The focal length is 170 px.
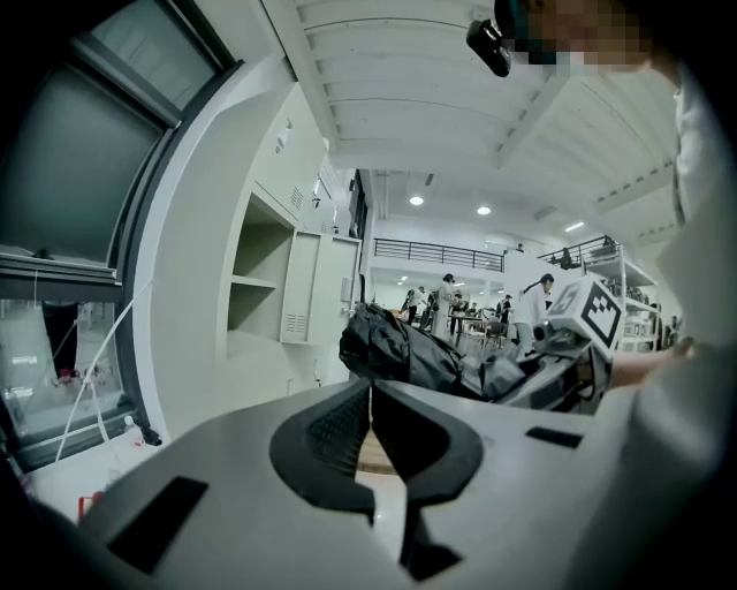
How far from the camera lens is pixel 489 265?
4272 millimetres

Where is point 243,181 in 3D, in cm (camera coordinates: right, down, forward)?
(-30.0, -27.1, 31.7)

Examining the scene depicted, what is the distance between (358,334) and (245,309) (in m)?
0.659

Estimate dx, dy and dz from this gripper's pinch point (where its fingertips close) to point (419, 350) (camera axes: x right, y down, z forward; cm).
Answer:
(4.1, 0.1, 5.2)

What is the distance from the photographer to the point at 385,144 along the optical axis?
165.2 cm

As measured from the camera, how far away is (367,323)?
0.621 ft

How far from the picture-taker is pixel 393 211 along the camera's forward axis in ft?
15.234

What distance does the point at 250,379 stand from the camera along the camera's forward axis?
16.32 inches

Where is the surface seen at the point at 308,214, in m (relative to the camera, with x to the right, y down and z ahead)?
(-0.253, -0.332, 0.659)

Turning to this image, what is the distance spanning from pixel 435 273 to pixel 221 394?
4.392m

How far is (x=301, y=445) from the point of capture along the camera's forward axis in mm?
42

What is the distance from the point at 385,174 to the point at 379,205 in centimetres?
90.5

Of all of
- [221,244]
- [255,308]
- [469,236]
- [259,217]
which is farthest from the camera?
[469,236]

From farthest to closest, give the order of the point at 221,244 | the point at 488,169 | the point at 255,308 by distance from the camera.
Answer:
1. the point at 488,169
2. the point at 255,308
3. the point at 221,244

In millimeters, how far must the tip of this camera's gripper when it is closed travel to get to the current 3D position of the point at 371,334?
67

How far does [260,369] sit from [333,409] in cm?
53.9

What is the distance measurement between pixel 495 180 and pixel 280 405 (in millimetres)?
2602

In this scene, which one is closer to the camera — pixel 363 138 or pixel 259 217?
pixel 259 217

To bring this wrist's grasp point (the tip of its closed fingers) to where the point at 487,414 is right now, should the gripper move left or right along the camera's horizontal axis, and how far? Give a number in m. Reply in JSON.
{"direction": "right", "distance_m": 0.039}

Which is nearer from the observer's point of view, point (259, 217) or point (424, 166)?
point (259, 217)

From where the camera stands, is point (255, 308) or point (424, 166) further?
point (424, 166)

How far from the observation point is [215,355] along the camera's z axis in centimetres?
30.2

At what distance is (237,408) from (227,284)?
1.092 feet

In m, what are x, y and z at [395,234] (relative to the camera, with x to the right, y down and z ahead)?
(0.697, -1.612, 4.446)

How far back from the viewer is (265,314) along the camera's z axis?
0.606 meters

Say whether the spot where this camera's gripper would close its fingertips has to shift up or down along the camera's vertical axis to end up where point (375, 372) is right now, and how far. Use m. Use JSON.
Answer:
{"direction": "down", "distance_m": 0.026}

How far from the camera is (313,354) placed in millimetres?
888
